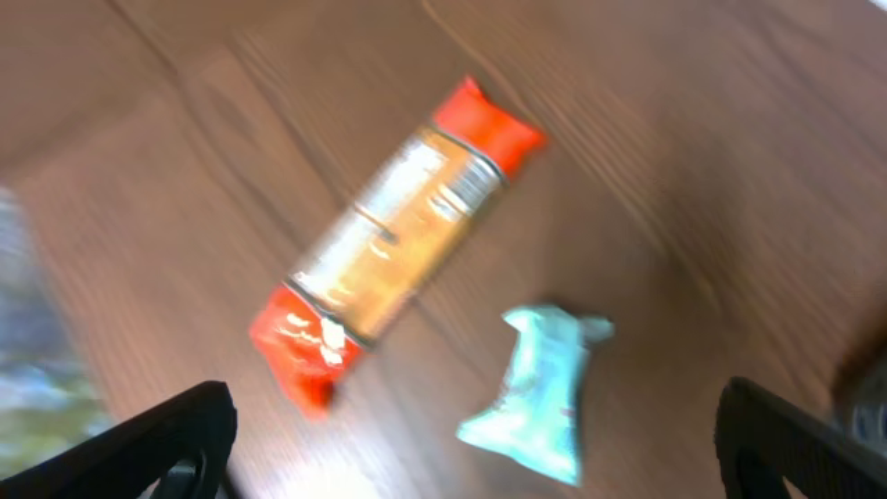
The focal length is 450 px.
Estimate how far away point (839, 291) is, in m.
0.36
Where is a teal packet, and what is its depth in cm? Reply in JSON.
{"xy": [524, 427], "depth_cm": 30.9}
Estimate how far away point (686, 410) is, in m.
0.34
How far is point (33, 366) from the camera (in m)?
0.39
